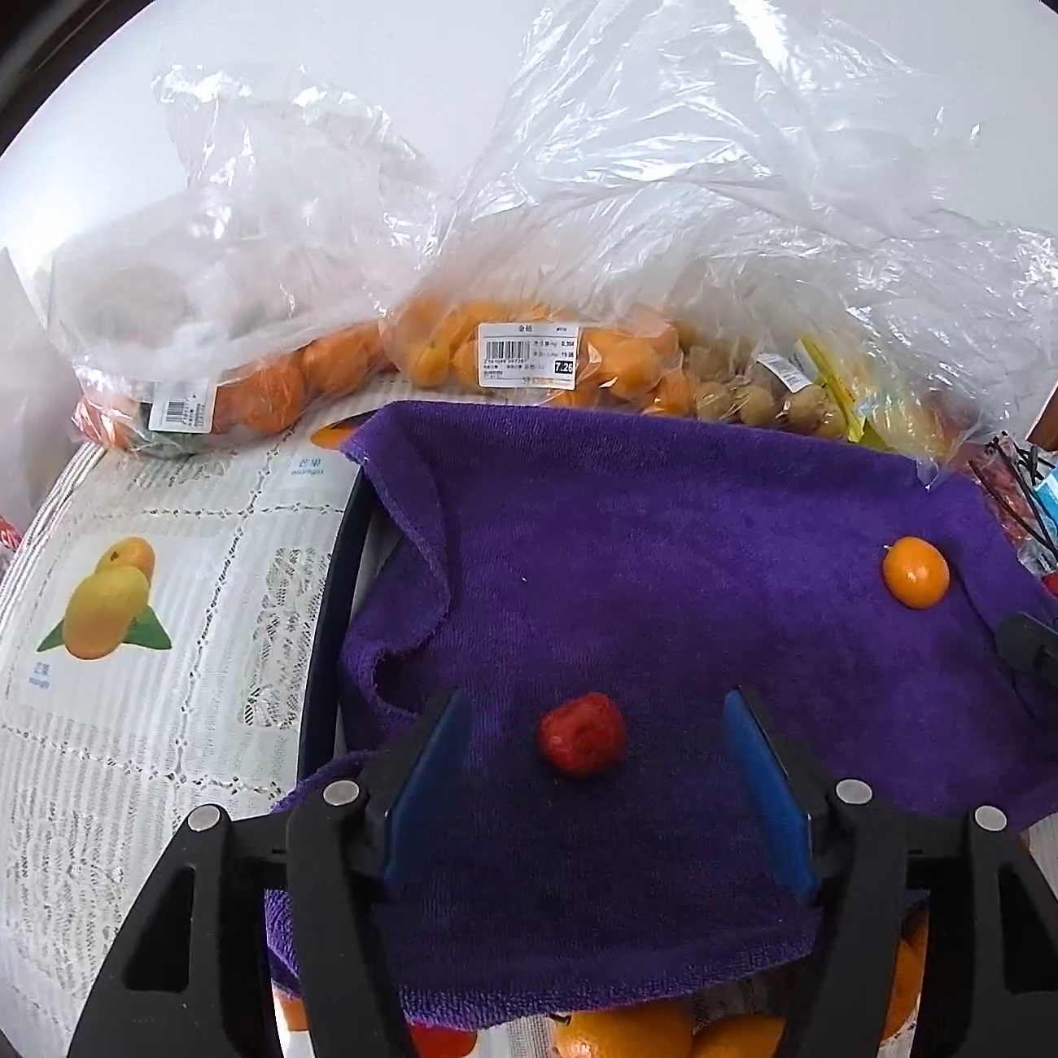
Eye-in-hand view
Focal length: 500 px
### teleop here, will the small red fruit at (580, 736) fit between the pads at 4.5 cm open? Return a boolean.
true

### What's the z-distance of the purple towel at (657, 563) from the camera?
20.2 cm

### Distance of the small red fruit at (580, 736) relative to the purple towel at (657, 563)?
9.1 cm

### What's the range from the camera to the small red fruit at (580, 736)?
13.0 cm

